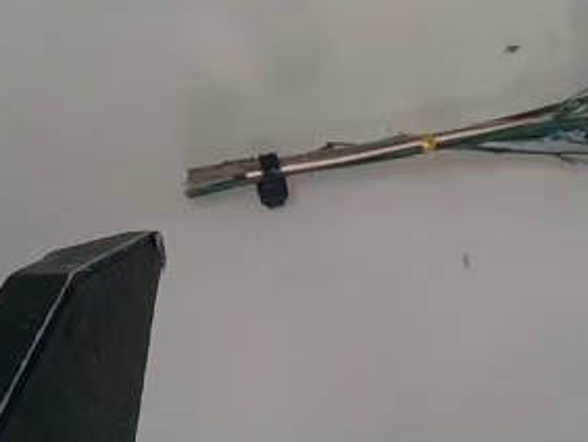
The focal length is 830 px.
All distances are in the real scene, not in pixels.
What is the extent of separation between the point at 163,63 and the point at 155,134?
23 mm

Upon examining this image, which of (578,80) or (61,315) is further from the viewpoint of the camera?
(578,80)

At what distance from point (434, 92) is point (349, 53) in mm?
31

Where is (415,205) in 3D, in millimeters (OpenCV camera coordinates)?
(37, -5, 252)

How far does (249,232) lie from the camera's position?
0.775 ft

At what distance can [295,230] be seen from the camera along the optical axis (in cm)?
24.0

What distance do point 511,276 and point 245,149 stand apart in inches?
3.54

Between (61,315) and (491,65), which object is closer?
(61,315)

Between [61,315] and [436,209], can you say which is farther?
[436,209]

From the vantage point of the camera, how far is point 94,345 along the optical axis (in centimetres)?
8.2

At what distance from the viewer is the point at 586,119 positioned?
26.1 cm

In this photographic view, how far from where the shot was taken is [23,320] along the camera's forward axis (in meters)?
0.073

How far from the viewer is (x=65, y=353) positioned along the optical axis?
7.4cm

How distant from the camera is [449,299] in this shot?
24.3 centimetres

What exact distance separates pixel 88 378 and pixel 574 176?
0.734 feet

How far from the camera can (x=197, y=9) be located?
10.08 inches

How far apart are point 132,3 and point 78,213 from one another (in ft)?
0.227

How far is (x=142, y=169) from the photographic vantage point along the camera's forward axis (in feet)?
0.771

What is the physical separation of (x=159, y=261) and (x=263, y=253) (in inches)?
5.04

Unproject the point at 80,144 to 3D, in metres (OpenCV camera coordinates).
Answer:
(-0.059, -0.021, 0.233)

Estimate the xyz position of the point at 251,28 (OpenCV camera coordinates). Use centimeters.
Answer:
(-1.3, -6.1, 25.8)
